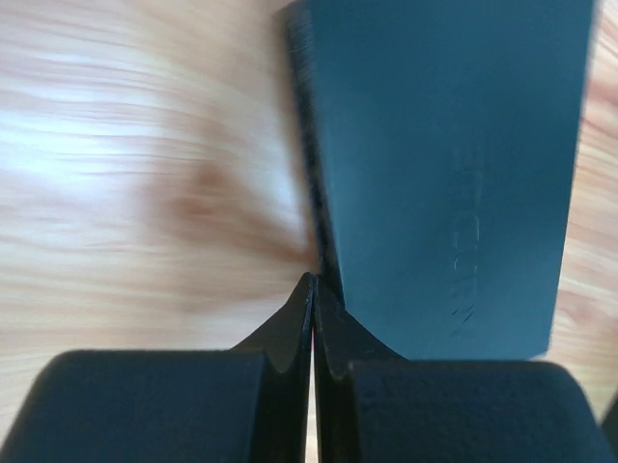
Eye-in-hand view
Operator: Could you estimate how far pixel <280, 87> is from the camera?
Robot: 12 centimetres
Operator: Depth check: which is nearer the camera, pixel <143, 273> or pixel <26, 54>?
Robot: Pixel <26, 54>
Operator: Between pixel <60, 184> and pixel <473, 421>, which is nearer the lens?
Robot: Pixel <473, 421>
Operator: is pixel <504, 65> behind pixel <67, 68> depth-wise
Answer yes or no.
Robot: Yes
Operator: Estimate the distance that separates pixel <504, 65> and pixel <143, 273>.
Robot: 14 centimetres
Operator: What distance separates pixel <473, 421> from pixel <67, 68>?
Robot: 12 centimetres
